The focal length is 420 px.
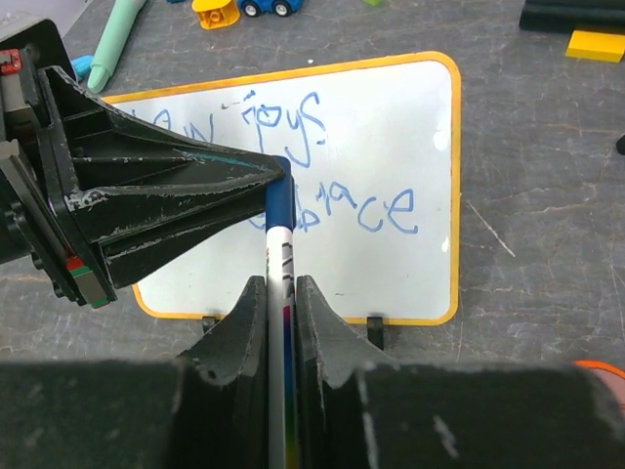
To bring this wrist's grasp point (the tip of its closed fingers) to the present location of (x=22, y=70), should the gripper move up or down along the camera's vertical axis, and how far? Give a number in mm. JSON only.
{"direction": "up", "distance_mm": 85}

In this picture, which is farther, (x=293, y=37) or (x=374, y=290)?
(x=293, y=37)

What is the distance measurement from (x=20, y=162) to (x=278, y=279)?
89 millimetres

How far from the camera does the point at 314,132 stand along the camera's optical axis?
306mm

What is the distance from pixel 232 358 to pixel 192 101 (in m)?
0.283

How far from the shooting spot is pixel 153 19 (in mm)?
659

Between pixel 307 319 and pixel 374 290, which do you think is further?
pixel 374 290

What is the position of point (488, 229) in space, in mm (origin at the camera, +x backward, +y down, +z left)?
(-404, -5, -165)

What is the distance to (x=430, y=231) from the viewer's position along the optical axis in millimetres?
317

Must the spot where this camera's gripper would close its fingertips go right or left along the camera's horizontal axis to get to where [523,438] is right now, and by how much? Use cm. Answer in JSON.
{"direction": "right", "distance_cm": 2.5}

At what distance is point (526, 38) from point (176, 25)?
48.7cm

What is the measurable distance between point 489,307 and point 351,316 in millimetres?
122

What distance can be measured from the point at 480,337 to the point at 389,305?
0.086 metres

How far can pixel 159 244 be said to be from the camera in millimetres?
167

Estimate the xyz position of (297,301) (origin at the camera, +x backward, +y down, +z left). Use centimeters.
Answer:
(-11.9, 1.9, 0.4)

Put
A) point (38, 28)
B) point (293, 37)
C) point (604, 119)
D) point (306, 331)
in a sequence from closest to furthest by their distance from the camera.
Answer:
point (306, 331)
point (38, 28)
point (604, 119)
point (293, 37)

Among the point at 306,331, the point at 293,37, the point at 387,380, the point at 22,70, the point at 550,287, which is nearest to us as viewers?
the point at 387,380

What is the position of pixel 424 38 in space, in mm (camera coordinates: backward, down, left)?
(-520, -238, -135)

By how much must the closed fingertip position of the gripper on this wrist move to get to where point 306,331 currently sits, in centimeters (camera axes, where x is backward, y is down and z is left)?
(5.5, 0.4, -0.8)

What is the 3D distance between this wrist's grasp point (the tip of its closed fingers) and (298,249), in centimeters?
19.8

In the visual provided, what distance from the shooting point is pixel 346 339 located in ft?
0.292

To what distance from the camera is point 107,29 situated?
2.037ft

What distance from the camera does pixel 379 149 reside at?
0.300 metres

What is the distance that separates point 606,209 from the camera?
1.281 feet

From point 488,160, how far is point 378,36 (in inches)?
8.85

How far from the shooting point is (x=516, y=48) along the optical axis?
0.486 metres

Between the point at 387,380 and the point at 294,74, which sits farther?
the point at 294,74
